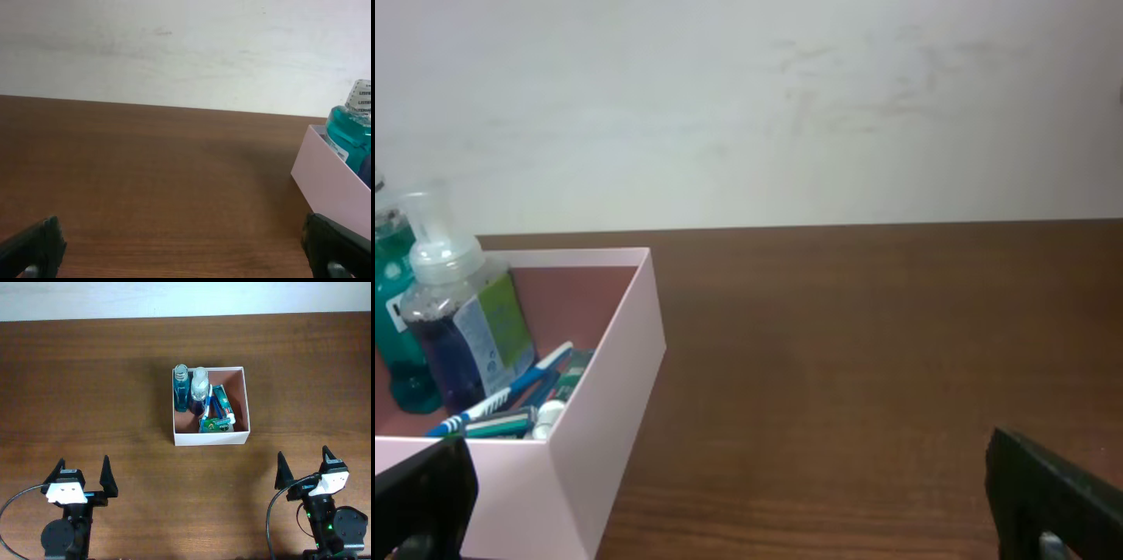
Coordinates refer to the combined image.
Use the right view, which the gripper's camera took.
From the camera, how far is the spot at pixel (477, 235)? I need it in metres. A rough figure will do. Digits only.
0.67
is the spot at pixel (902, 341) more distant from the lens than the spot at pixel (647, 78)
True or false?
False.
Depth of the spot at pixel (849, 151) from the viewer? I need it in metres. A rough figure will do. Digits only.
0.58
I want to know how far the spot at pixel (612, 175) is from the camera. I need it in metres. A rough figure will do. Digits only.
0.62
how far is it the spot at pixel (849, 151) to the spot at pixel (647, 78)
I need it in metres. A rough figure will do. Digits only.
0.24
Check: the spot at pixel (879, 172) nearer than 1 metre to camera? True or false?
True.
